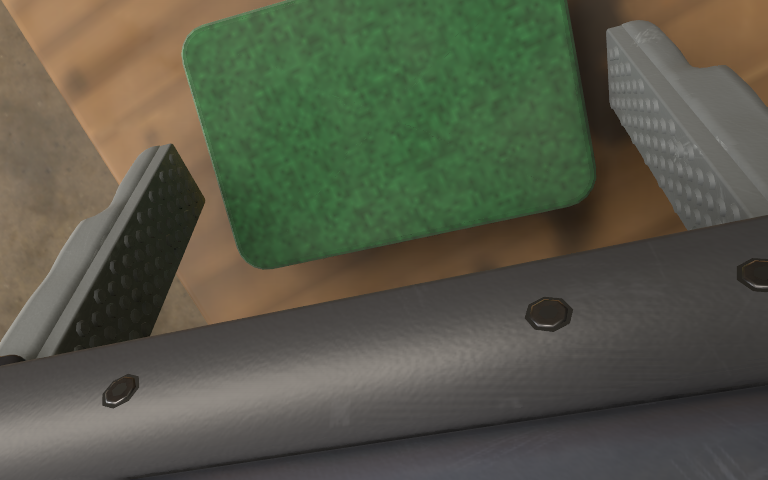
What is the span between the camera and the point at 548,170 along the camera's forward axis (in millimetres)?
144

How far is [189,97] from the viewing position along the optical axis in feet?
0.604

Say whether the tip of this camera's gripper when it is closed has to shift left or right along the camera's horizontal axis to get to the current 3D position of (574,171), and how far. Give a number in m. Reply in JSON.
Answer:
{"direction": "right", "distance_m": 0.046}

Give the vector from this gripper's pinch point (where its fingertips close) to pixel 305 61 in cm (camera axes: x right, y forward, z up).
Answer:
(-2.0, -0.7, 1.4)

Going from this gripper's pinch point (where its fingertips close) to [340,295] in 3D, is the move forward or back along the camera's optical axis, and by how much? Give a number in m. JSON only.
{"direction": "forward", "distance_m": 0.039}

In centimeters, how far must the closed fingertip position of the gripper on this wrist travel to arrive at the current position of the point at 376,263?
5.2

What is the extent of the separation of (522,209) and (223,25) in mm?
87

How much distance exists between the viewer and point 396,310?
68 millimetres

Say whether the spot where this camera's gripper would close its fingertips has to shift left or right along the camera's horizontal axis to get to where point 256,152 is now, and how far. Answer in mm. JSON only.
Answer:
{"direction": "left", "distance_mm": 33}

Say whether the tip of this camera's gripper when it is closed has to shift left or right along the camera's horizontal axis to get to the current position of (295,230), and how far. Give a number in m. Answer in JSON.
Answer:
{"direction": "left", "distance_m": 0.023}

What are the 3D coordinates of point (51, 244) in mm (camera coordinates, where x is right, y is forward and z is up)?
(-663, 1183, -9)

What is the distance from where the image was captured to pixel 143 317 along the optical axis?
129 mm

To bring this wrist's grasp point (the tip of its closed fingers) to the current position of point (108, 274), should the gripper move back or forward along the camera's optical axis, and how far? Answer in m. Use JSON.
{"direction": "back", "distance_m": 0.033}

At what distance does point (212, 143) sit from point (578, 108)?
9.1 centimetres

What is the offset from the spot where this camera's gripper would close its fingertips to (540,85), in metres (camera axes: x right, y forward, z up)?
(0.037, -0.013, 0.006)

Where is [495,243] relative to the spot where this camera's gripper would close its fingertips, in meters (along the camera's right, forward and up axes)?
(0.034, 0.029, -0.031)

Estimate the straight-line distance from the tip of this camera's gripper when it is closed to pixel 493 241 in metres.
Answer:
0.054

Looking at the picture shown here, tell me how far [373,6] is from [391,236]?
0.056 m

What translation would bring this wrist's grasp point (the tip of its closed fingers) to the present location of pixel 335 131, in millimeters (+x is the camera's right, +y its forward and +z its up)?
(-12, -4, -3)

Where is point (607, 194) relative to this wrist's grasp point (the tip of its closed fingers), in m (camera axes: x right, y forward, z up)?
(0.066, 0.022, -0.017)
